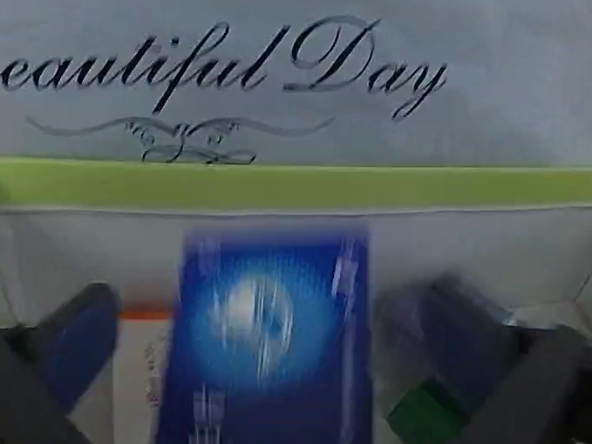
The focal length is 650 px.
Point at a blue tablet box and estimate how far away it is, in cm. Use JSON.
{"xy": [265, 389], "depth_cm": 12.0}
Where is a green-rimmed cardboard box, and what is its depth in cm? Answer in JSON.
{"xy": [561, 243], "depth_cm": 26.5}
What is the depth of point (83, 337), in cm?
11.5
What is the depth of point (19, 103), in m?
0.19
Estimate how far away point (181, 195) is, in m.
0.22
